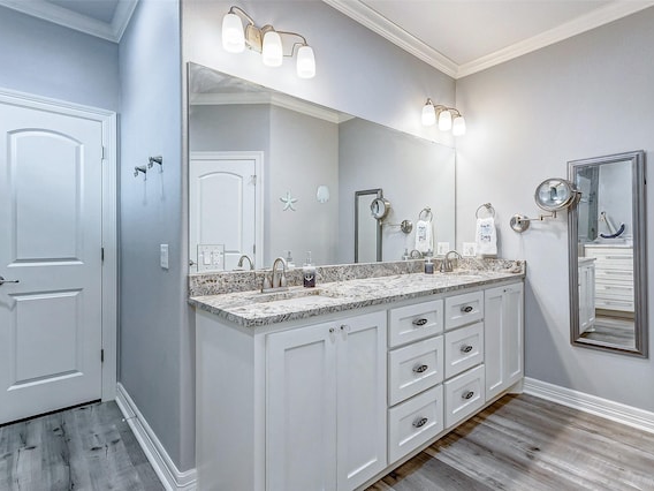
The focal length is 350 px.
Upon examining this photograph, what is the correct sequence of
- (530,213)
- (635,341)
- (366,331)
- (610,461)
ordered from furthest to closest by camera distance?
(530,213) → (635,341) → (610,461) → (366,331)

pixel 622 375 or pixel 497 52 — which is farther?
pixel 497 52

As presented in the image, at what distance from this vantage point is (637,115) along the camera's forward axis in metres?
2.21

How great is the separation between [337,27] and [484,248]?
6.35ft

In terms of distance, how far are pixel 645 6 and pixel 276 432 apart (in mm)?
3132

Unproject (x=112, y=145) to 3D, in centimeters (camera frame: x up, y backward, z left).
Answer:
(73, -260, 156)

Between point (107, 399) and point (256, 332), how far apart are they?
82.8 inches

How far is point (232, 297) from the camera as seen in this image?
1.63m

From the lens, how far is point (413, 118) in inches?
111

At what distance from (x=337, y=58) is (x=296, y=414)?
6.66 feet

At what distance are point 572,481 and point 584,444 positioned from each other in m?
0.42

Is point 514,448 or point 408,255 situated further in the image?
point 408,255

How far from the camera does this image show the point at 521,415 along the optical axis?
236 cm

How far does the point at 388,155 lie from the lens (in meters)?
2.62

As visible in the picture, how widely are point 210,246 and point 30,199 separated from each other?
151 centimetres

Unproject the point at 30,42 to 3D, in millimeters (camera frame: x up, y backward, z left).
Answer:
(1303, -2288, 1900)

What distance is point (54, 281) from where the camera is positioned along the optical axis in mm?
2421

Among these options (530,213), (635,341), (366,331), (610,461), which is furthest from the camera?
(530,213)

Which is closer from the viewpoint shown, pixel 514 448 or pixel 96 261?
pixel 514 448

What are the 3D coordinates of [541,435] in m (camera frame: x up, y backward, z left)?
(-1.13, -2.12, -1.29)

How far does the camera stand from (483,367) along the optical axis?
226cm

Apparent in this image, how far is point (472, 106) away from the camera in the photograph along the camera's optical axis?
306cm

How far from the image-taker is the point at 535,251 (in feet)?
8.75
